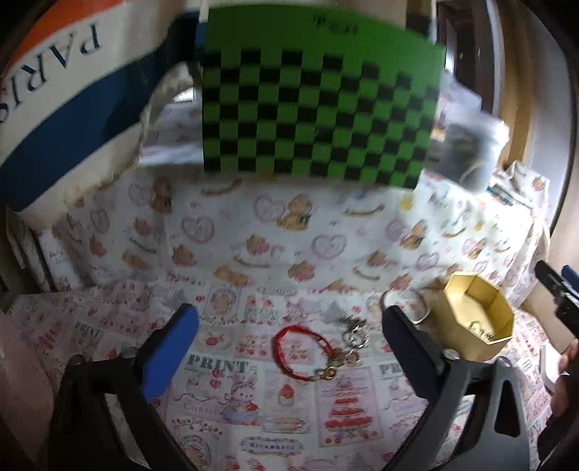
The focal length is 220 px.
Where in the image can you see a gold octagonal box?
[477, 315]

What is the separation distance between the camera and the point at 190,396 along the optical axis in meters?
0.13

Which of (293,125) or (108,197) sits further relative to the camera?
(108,197)

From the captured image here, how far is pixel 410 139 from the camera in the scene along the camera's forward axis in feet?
0.45

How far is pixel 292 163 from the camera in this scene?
0.499 ft

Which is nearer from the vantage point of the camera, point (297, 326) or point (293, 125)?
point (293, 125)

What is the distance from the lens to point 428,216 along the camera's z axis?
200 millimetres

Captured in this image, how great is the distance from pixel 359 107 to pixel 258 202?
114mm

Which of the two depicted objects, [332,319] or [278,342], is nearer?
[278,342]

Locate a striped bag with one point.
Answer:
(61,94)

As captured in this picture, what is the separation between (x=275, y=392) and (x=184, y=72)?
0.25 m

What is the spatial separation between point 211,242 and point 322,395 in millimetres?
176

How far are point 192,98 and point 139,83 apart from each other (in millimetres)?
131

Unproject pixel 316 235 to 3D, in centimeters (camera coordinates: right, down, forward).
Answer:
(2.7, -0.6, 21.3)

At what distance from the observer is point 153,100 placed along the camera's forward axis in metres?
0.11

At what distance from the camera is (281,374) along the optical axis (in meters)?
0.16

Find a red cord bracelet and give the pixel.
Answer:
(302, 353)

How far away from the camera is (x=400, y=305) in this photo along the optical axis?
0.781 feet

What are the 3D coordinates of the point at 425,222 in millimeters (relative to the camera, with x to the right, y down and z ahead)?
(146, -21, 204)

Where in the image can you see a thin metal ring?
[415, 307]

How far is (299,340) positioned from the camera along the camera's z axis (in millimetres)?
195
